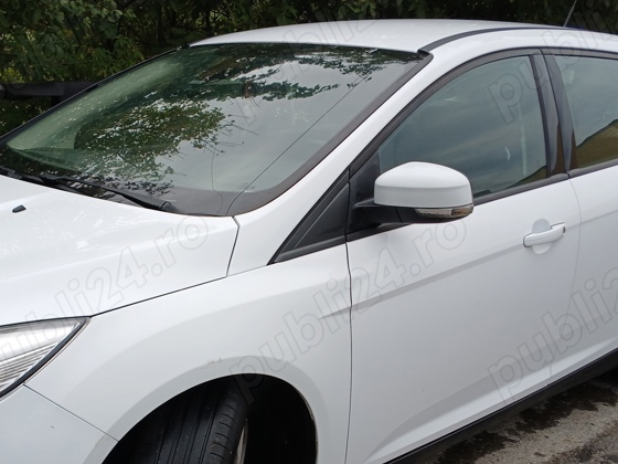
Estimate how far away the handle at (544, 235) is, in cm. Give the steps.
Edges: (523, 244), (566, 229)
True size ≈ 13.9 cm
Apparent size = √((566 - 523)² + (244 - 229)²) = 46 px
Focal length ≈ 830 px
Distance from the camera = focal length × true size / apparent size = 830 × 13.9 / 46 = 250.8 cm
